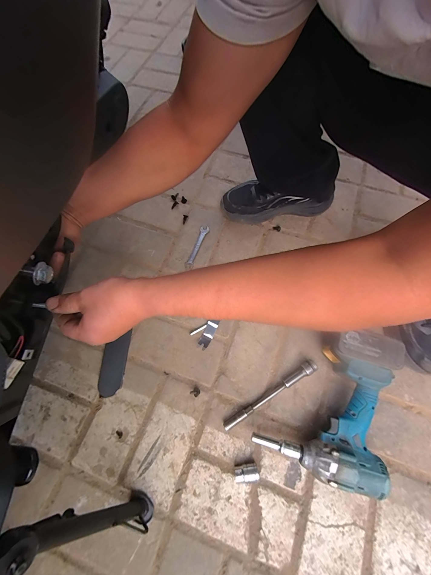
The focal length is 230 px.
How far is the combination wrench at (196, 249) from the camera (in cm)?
53.9
